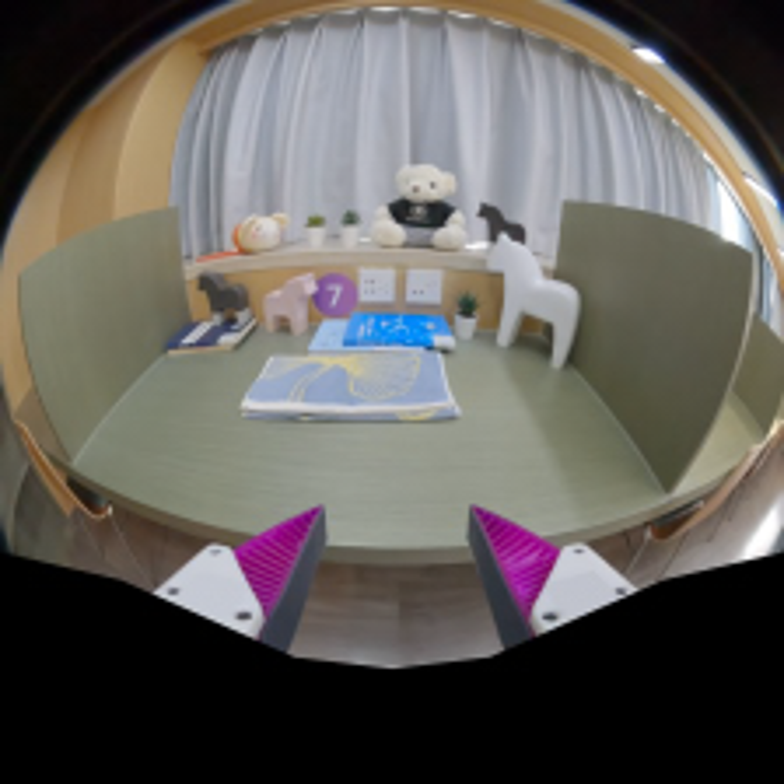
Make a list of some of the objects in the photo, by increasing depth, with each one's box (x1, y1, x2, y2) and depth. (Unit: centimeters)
- white horse figurine: [486, 231, 581, 368], 60.3 cm
- blue book: [164, 318, 256, 354], 65.6 cm
- black horse figurine: [200, 273, 248, 322], 67.2 cm
- pink horse figurine: [262, 273, 318, 336], 67.8 cm
- white teddy bear: [234, 214, 290, 256], 69.1 cm
- black horse figurine: [476, 203, 525, 245], 69.7 cm
- blue book: [343, 312, 455, 350], 69.8 cm
- white teddy bear: [371, 164, 466, 252], 70.3 cm
- small potted plant: [455, 290, 480, 340], 72.7 cm
- white wall socket: [360, 270, 396, 304], 72.8 cm
- white wall socket: [406, 270, 441, 304], 72.8 cm
- small potted plant: [340, 210, 360, 248], 72.9 cm
- purple round sign: [312, 273, 357, 318], 74.7 cm
- small potted plant: [304, 214, 326, 248], 76.4 cm

